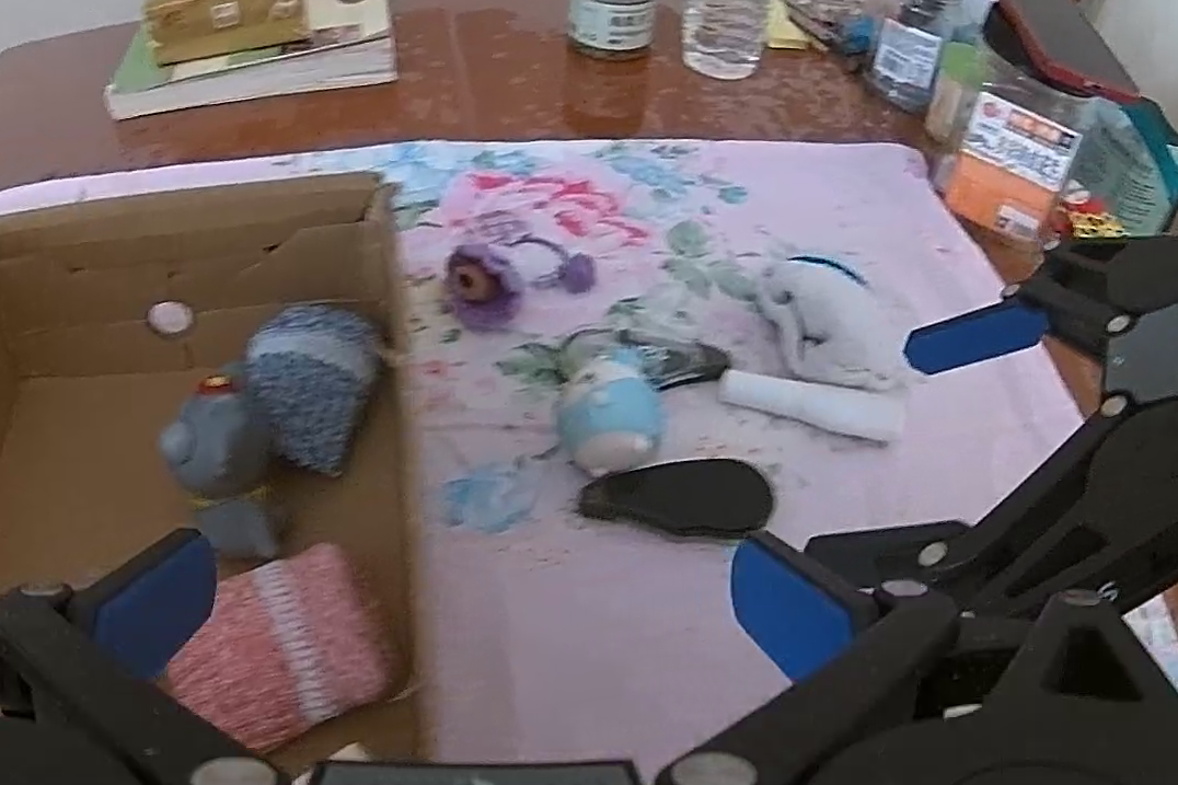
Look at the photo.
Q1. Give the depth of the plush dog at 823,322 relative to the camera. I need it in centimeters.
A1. 37.2 centimeters.

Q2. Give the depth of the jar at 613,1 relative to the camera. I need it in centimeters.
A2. 59.8 centimeters.

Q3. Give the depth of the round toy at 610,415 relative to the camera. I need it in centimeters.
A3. 33.5 centimeters.

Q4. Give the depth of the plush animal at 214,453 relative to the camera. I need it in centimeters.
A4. 29.5 centimeters.

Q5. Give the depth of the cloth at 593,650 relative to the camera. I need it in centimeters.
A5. 30.4 centimeters.

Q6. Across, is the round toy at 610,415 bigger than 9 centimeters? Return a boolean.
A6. False

